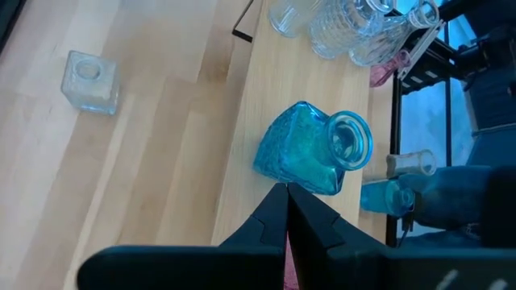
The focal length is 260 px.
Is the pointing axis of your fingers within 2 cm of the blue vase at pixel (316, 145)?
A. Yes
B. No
B.
